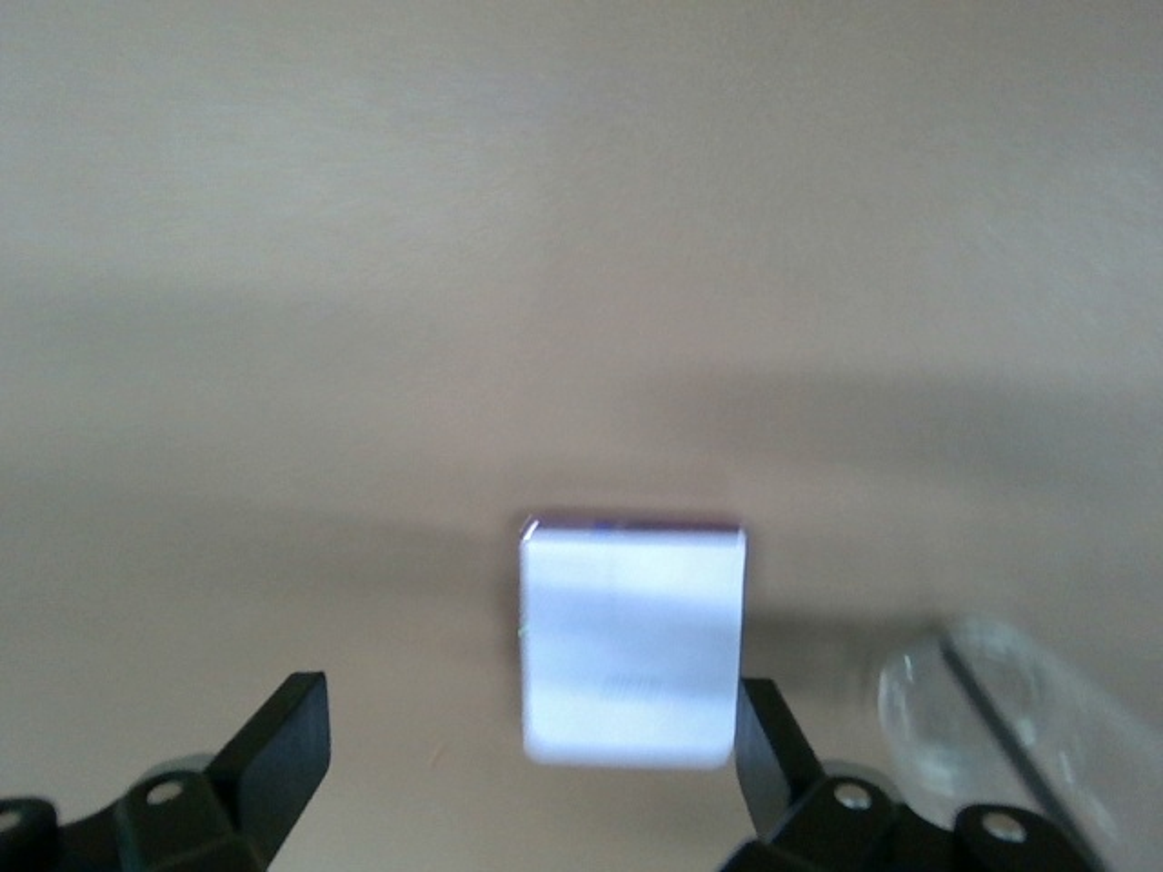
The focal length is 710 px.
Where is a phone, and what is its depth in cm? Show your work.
Position in the image: (635, 640)
Opposite edges: (518, 636), (739, 646)
Apparent size = sqrt((739 - 518)^2 + (646 - 636)^2) = 221 px
Actual size ≈ 7.6 cm
Distance = focal length * actual size / apparent size = 710 * 7.6 / 221 = 24.4 cm
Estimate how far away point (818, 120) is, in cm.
21.2
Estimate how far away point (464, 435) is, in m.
0.24
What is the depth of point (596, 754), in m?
0.26
